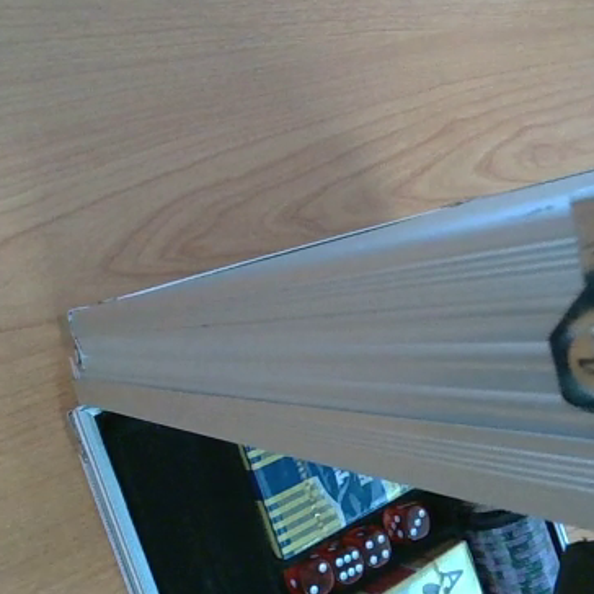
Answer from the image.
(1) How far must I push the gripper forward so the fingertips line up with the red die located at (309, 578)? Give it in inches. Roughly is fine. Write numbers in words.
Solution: Five inches.
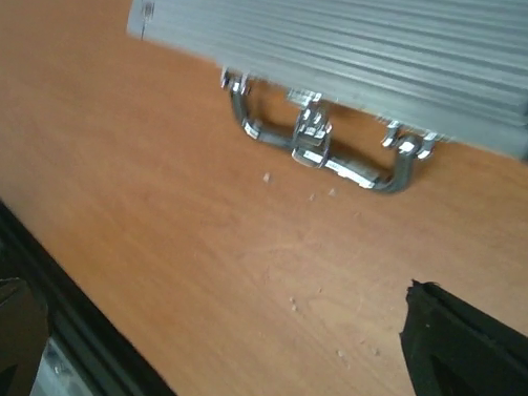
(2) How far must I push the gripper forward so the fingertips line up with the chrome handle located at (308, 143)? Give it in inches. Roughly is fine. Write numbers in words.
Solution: Five inches.
